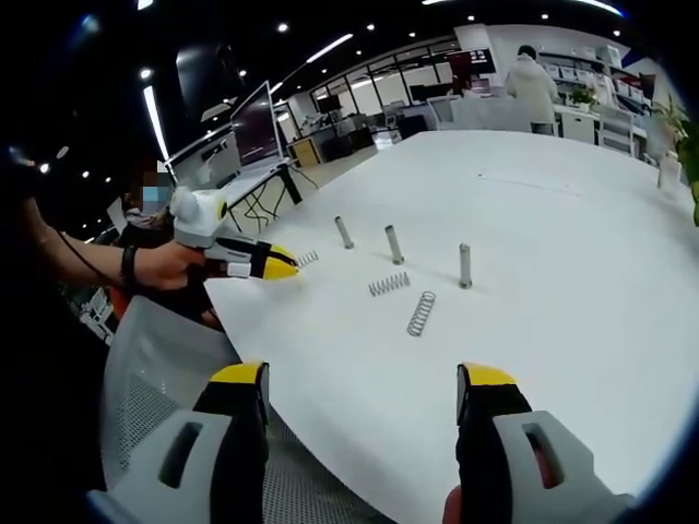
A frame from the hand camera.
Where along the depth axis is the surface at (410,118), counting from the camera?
3843 mm
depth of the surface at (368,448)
154 mm
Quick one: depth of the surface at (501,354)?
177 mm
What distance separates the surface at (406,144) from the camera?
893 mm
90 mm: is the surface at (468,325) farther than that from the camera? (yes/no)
Yes
